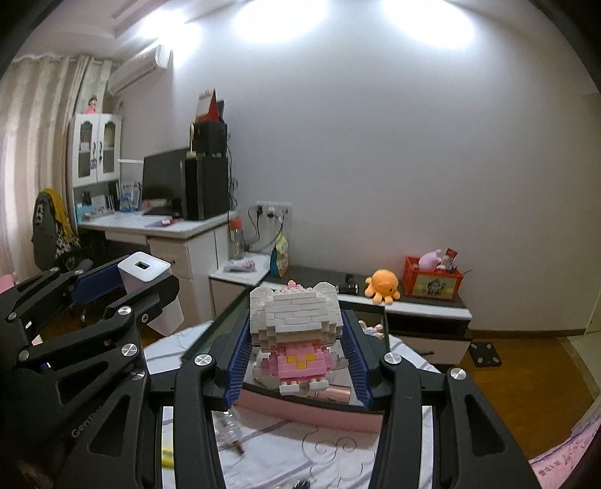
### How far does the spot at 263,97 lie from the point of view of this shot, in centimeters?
Around 118.5 centimeters.

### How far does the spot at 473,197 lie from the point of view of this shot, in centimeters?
Around 104.0 centimeters.

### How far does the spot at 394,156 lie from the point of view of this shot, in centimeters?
Around 111.6 centimeters.

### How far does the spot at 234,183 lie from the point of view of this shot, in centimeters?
Around 142.6 centimeters.

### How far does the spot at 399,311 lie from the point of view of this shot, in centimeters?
Around 99.4 centimeters.

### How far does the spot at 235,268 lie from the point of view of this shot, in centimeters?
Around 129.3 centimeters.

